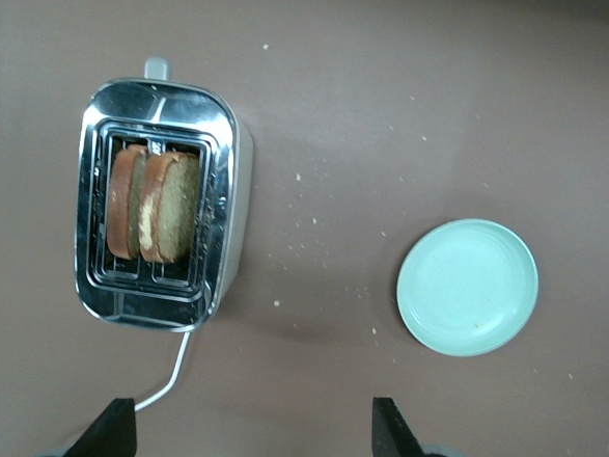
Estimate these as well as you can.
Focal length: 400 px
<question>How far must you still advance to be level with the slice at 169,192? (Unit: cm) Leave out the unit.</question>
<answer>21.5</answer>
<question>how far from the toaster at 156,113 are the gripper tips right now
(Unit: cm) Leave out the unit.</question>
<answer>30.4</answer>
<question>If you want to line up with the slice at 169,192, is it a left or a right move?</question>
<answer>left</answer>
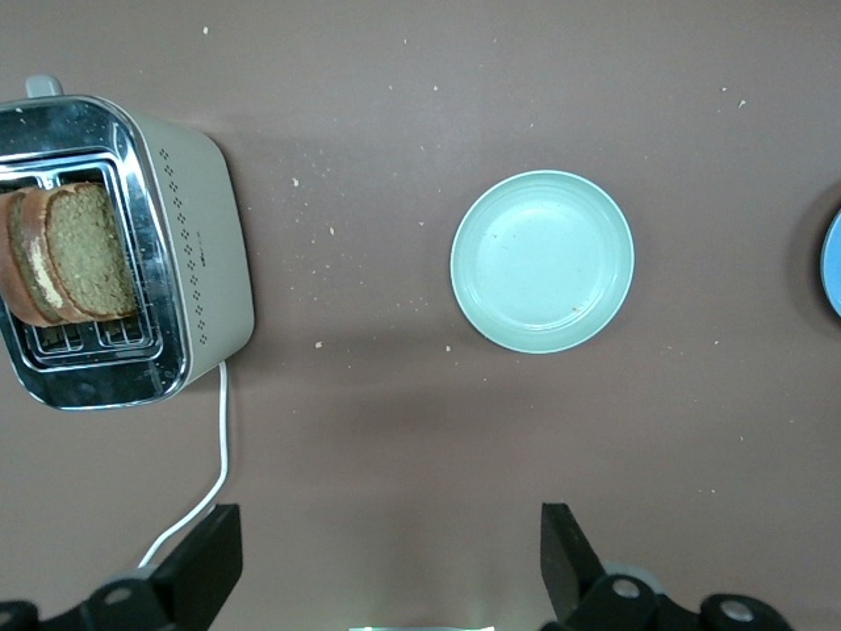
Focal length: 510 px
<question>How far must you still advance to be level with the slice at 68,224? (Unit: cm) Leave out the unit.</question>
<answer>21.5</answer>
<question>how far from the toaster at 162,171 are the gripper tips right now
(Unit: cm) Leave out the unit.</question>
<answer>36.4</answer>
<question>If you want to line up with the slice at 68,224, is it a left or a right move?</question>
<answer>left</answer>
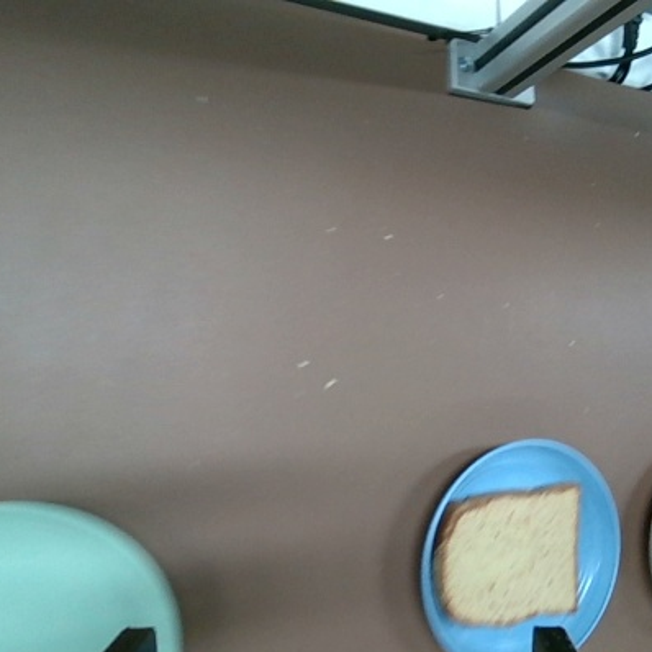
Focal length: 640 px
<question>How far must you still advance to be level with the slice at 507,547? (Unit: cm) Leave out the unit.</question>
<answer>35.4</answer>
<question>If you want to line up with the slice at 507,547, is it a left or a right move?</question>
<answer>right</answer>
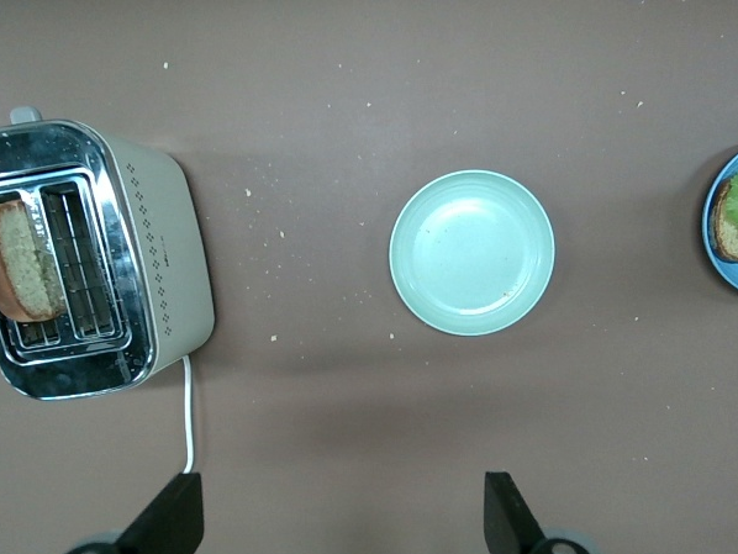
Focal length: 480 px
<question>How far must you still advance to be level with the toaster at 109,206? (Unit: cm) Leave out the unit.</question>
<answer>26.0</answer>
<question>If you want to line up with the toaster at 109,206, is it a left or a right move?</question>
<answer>left</answer>
